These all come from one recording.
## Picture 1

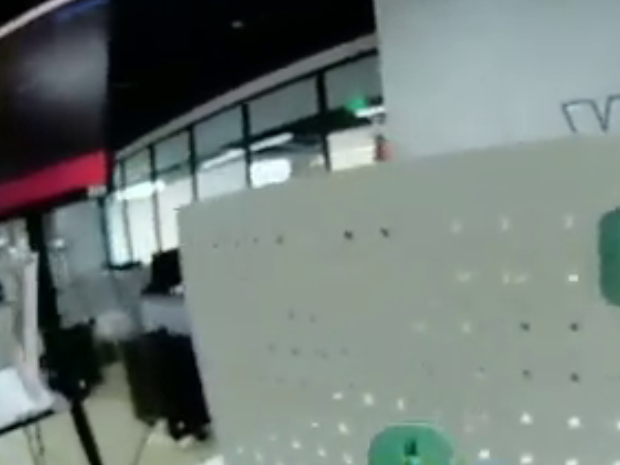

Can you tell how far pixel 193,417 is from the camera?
I'd say 2.51 m.
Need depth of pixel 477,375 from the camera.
Pixel 477,375 sits about 0.23 m away.
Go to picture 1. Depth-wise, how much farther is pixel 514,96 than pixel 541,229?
About 2.31 m.
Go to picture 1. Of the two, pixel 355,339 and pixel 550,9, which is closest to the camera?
That's pixel 355,339.
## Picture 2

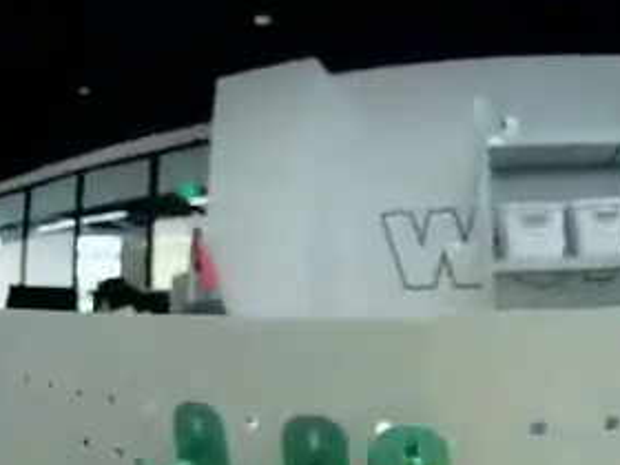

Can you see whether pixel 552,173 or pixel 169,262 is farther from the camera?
Pixel 169,262, I'd say.
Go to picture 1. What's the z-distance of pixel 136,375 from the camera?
About 2.60 m from the camera.
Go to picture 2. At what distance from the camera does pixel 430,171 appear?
The depth is 2.67 m.
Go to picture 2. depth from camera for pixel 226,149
Around 3.01 m.
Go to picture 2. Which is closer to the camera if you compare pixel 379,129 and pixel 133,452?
Pixel 133,452 is the nearer one.
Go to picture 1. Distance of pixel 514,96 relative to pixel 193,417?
approx 2.65 m
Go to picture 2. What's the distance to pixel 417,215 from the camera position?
Approximately 2.67 m.
